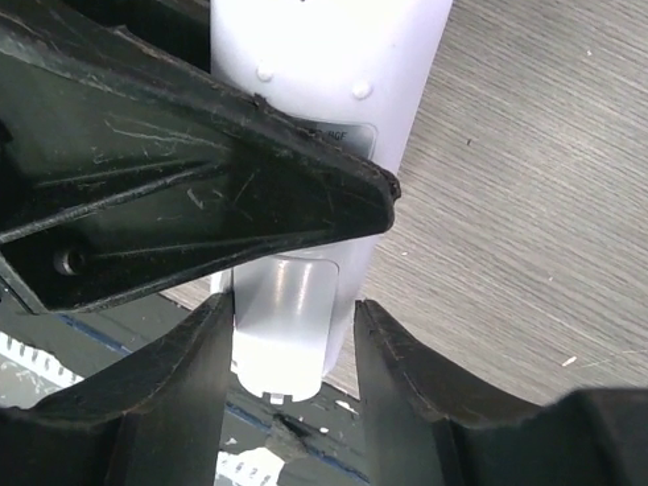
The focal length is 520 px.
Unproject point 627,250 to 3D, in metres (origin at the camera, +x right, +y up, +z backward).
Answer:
(0.149, -0.004, -0.258)

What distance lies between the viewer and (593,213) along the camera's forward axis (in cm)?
25.4

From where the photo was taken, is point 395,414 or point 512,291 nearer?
point 395,414

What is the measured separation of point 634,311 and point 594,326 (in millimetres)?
20

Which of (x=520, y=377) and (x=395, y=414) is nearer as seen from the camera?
(x=395, y=414)

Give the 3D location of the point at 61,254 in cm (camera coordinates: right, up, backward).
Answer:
(-5.8, -0.3, -11.1)

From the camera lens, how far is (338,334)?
154 mm

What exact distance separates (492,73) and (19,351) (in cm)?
37.6

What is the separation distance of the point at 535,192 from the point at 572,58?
6.2 centimetres

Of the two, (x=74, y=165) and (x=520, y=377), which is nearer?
(x=74, y=165)

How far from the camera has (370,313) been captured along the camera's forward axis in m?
0.128

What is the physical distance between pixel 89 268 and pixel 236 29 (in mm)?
62

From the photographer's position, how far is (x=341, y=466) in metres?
0.360

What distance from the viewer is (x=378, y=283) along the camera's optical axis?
29.5 centimetres

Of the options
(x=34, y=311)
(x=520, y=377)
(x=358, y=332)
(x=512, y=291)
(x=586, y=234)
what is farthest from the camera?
(x=520, y=377)

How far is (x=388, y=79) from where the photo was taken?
0.313 ft

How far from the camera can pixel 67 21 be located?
0.084 meters

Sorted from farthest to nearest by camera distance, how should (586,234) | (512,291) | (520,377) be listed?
(520,377) → (512,291) → (586,234)

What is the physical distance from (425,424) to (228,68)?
0.071 meters

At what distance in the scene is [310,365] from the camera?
0.155 meters

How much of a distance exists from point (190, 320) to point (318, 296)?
3.5cm

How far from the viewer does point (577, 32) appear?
0.731ft

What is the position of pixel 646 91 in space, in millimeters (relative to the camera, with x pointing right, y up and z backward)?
(139, 65, -227)
